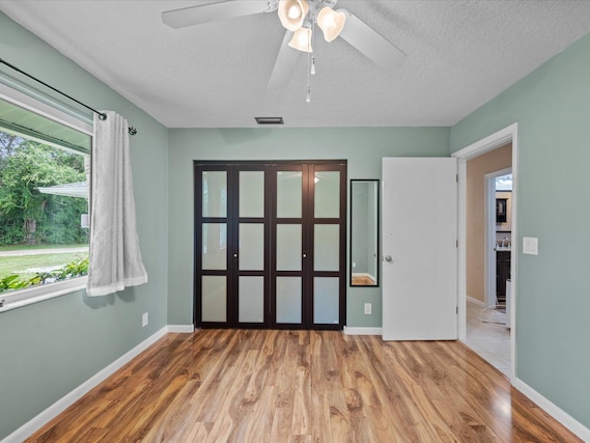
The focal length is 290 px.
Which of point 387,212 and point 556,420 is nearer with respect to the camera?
point 556,420

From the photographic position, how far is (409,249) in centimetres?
333

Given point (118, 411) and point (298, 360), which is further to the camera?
point (298, 360)

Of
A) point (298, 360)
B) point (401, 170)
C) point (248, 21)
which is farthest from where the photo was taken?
point (401, 170)

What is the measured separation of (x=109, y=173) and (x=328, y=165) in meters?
2.27

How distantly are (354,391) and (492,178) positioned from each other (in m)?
4.07

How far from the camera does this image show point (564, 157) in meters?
1.95

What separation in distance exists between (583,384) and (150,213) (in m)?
3.86

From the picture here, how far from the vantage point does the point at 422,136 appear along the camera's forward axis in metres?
3.52

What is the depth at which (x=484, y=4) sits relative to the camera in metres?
1.56

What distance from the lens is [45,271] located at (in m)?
2.06

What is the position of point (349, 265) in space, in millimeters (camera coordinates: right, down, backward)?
(671, 529, -3569)

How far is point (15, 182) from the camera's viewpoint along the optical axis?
182cm

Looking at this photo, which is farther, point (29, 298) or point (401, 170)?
point (401, 170)

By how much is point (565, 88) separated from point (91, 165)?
11.3 feet

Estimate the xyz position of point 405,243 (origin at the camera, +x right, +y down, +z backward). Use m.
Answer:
(1.27, 0.25, -3.33)

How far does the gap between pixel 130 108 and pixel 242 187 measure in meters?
1.39

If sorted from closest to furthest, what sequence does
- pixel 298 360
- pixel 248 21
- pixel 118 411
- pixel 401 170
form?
pixel 248 21 → pixel 118 411 → pixel 298 360 → pixel 401 170

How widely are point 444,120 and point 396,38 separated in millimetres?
1769

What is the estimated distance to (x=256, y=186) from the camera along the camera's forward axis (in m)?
3.65

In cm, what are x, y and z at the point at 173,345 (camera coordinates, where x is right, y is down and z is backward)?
(-130, 134, -320)

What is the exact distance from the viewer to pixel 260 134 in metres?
3.60

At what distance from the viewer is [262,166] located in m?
3.63
